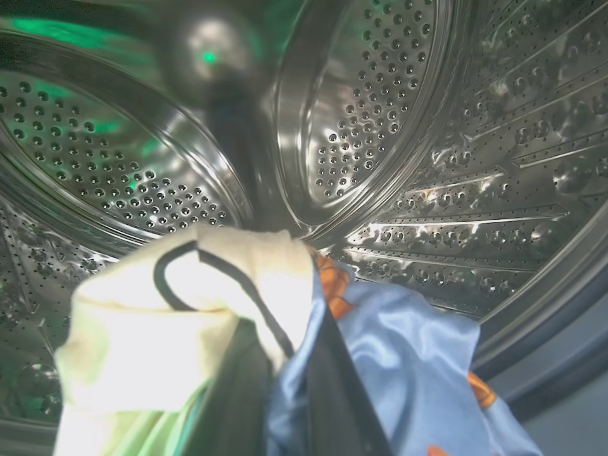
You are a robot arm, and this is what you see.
the spot at pixel (562, 286) camera range:
13.1 centimetres
viewer distance to the spot at pixel (544, 296):
13.8 centimetres
the spot at pixel (585, 348) camera depth:
11.6 centimetres
depth reading for the spot at pixel (579, 269):
12.7 centimetres
depth of the spot at pixel (573, 303):
12.4 centimetres
estimated 3D distance, the spot at pixel (544, 296) to the spot at pixel (573, 303):
1.3 centimetres
direct distance the spot at pixel (585, 348)–the spot at pixel (562, 286):
2.6 centimetres
